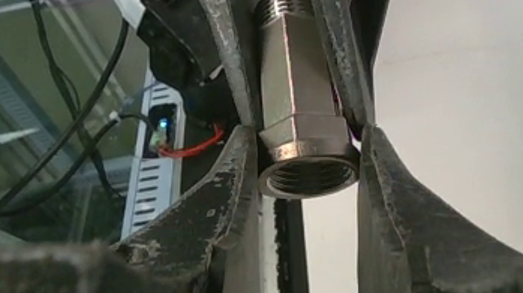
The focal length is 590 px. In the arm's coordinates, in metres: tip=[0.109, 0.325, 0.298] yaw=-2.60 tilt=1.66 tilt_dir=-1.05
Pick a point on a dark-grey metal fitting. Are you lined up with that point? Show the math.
Dark-grey metal fitting: at (304, 133)
Going straight down, the gripper lands at: (313, 138)
Error right in the picture ~ 0.000 m
Error up in the picture ~ -0.007 m
Picture right, in the arm's axes = (cos(yaw), sin(yaw)) = (cos(-2.60), sin(-2.60)) = (-0.857, -0.516)
Picture up, in the arm's axes = (-sin(yaw), cos(yaw)) = (0.516, -0.857)
Move = error right * picture right + error up * picture up = 0.000 * (-0.857, -0.516) + (-0.007) * (0.516, -0.857) = (-0.004, 0.006) m
Goal = tip + move = (0.109, 0.325) + (-0.004, 0.006) = (0.105, 0.331) m
Length of the move = sqrt((-0.004)**2 + 0.006**2) = 0.007 m
Lined up (within 0.02 m)? 0.007 < 0.02, so yes
